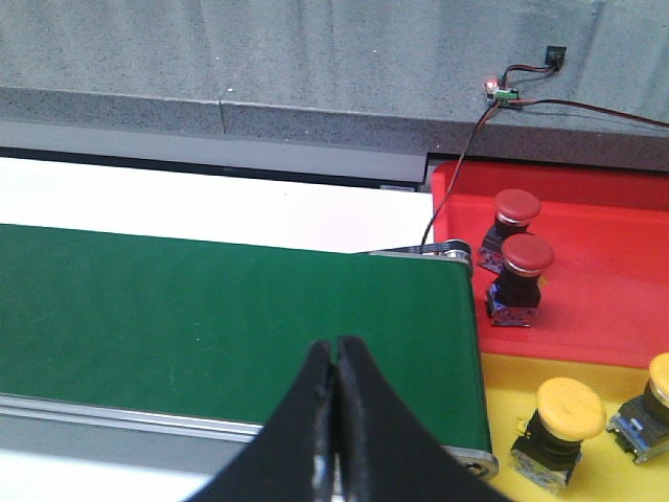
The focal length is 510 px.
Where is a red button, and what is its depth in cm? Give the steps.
Position in the image: (516, 204)
Edge pixels: (496, 205), (539, 205)
Apparent span = 539 - 496 = 43 px
Actual span ≈ 3.6 cm
Depth = focal length × actual span / apparent span = 510 × 3.6 / 43 = 42.7 cm
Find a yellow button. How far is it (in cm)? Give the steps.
Position in the image: (572, 412)
Edge pixels: (560, 378), (581, 439)
Apparent span = √((581 - 560)² + (439 - 378)²) = 65 px
Actual span ≈ 3.6 cm
Depth = focal length × actual span / apparent span = 510 × 3.6 / 65 = 28.2 cm
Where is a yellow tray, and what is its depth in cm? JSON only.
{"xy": [607, 475], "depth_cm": 34.5}
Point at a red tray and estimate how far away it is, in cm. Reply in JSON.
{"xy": [602, 220], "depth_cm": 54.3}
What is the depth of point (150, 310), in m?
0.357
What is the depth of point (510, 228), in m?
0.444
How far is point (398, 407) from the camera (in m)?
0.085
